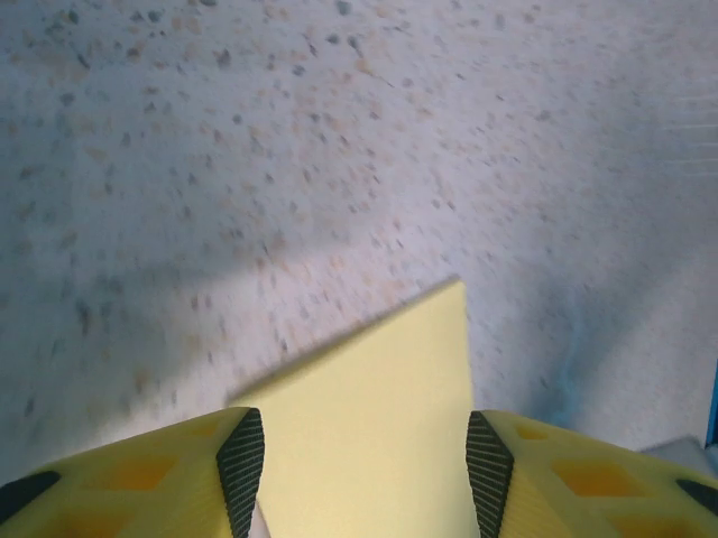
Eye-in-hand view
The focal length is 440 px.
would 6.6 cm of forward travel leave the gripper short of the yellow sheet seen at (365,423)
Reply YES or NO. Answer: NO
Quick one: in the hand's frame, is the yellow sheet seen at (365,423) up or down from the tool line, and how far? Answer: 3.9 cm down
